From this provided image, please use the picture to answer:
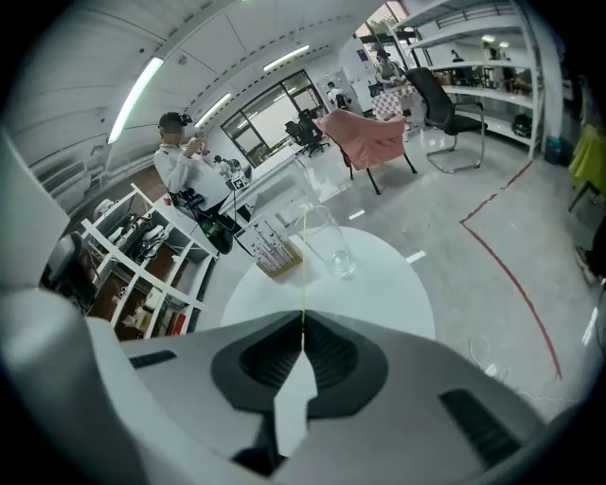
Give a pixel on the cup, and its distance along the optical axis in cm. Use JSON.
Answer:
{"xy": [327, 242], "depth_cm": 21.6}

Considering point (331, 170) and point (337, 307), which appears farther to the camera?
point (331, 170)

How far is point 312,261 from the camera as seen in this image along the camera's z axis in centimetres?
32.3

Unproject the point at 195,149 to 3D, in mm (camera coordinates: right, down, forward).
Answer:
(-703, -619, 711)

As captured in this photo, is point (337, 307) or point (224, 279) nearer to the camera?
point (337, 307)

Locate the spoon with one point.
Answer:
(303, 285)

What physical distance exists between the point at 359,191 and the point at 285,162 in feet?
3.586

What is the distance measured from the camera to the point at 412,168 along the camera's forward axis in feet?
3.795

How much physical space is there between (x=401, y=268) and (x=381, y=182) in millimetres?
1566

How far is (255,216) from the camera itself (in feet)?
3.447

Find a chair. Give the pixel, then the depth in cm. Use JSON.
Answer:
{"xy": [364, 137], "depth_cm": 94.7}

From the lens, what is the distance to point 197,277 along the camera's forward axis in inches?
83.49

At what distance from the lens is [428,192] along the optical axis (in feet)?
3.189

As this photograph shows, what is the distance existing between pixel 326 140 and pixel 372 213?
3767 millimetres

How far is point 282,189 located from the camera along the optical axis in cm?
105.8

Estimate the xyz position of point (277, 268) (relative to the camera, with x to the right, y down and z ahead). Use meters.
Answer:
(-0.060, 0.067, 0.356)

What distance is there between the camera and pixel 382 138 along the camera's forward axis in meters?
0.943

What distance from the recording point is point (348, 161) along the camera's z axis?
4.655 feet

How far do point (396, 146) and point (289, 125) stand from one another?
3.542 m

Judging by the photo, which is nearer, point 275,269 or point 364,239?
point 364,239
